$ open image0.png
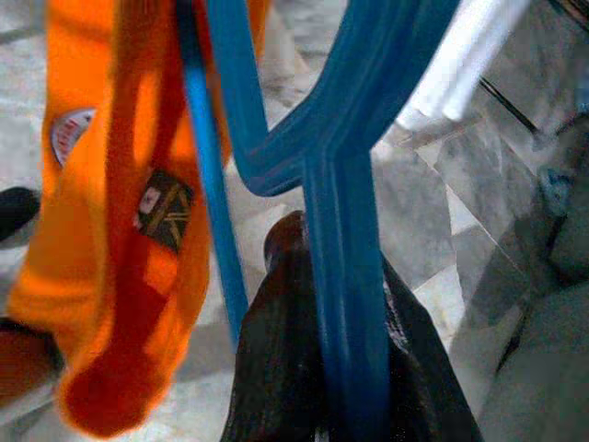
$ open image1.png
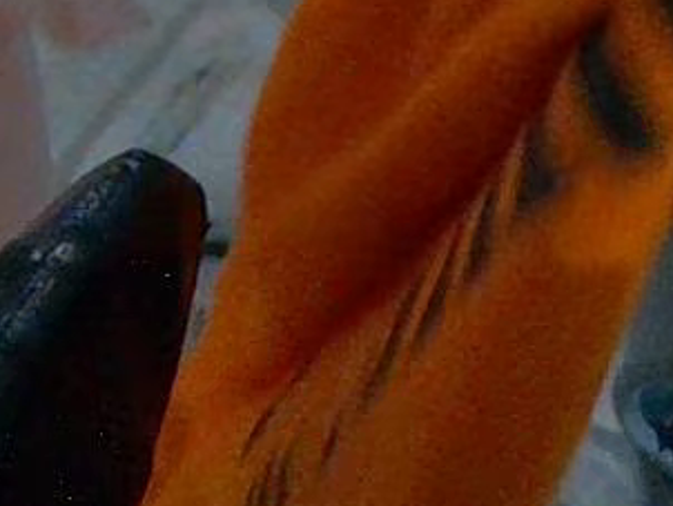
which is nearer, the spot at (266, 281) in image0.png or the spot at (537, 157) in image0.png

The nearer one is the spot at (266, 281) in image0.png.

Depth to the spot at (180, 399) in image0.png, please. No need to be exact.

I'd say 0.63 m.

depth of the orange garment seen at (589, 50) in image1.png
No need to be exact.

Close to 0.08 m.

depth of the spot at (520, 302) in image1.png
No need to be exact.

I'd say 0.08 m.

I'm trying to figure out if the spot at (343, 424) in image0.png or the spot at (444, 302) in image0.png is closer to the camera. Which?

The spot at (343, 424) in image0.png.

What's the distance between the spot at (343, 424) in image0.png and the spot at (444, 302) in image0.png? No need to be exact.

0.89 m

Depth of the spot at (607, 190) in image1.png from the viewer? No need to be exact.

0.08 m from the camera.

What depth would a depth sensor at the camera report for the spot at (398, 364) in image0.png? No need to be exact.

Maybe 0.06 m.

